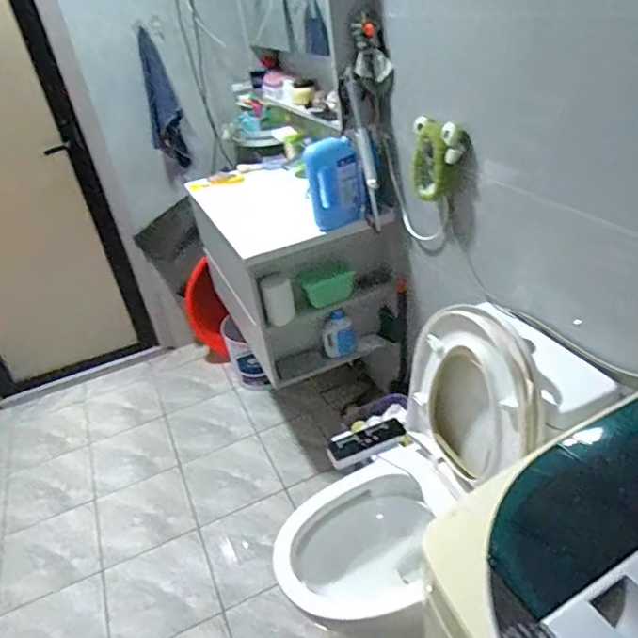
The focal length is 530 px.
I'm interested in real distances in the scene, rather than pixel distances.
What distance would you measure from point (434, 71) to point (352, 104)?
0.672 feet

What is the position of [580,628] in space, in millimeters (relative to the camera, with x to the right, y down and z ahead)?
(251, 297, 508)

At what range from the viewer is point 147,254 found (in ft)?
7.244

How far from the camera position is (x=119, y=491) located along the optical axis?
180.5 cm

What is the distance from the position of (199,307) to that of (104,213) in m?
0.543

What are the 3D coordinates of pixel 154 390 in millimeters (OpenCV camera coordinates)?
(-681, 294, 2190)

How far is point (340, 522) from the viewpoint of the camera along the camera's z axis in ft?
4.038

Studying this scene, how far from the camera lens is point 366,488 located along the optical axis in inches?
49.62

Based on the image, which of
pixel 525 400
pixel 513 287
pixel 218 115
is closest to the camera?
pixel 525 400

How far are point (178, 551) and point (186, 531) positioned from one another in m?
0.067

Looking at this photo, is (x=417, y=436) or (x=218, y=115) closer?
(x=417, y=436)

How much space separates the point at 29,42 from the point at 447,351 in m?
1.580

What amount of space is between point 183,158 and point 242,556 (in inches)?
56.22

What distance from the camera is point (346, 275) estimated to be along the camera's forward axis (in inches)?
60.35

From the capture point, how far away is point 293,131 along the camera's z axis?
1748 millimetres

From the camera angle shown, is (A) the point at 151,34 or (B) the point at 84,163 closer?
(A) the point at 151,34

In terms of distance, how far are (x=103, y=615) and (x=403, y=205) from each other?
137.6 centimetres

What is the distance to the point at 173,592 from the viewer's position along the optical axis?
4.774 ft

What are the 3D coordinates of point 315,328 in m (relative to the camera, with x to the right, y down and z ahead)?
(-0.010, 0.030, 1.605)

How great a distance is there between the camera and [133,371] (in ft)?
7.455

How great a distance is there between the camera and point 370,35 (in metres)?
1.222

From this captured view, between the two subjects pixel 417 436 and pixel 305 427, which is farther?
pixel 305 427

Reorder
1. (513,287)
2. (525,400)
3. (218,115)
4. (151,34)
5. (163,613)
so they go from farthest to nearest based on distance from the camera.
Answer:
1. (218,115)
2. (151,34)
3. (163,613)
4. (513,287)
5. (525,400)
